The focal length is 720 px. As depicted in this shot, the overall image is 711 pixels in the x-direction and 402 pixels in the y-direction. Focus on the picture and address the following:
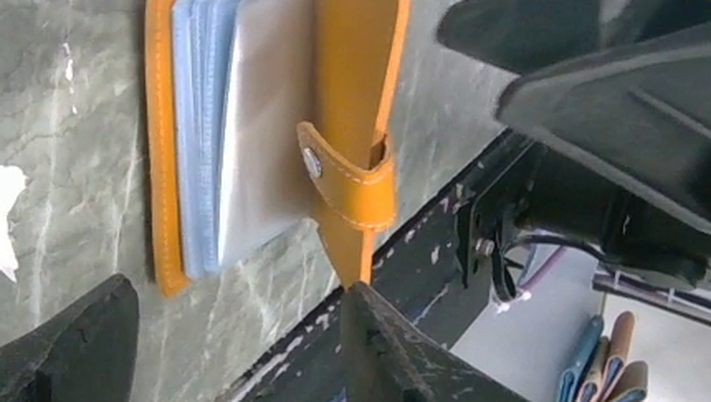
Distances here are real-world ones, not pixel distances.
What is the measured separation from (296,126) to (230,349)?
10.1 cm

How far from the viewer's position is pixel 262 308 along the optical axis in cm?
30.1

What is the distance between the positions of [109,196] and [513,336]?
47.3cm

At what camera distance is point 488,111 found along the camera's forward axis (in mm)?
452

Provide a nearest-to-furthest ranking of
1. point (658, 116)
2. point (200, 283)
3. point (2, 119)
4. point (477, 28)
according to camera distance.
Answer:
1. point (2, 119)
2. point (658, 116)
3. point (477, 28)
4. point (200, 283)

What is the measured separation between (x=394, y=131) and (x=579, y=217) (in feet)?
0.596

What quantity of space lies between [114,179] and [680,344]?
0.988 meters

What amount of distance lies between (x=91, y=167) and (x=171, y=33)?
4.7cm

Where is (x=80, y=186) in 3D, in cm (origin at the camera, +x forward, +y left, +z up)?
(20.4, 8.2, 0.4)

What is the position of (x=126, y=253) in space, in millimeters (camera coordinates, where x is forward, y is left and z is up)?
(227, 76, -17)

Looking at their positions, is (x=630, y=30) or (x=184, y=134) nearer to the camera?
(x=184, y=134)

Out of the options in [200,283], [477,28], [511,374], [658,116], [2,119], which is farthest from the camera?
[511,374]

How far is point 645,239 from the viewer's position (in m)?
0.453

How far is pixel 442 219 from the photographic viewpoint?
17.11 inches

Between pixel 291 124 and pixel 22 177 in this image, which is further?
pixel 291 124

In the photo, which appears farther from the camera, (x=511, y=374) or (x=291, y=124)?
(x=511, y=374)

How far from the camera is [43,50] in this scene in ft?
0.600

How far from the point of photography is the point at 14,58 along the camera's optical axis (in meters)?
0.176

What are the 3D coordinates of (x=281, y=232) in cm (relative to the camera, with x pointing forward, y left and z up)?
(27.3, 2.9, -1.2)

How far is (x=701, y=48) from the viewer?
0.196 m

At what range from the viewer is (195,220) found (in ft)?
0.769

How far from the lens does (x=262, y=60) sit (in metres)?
0.229

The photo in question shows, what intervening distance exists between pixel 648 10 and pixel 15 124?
8.04 inches
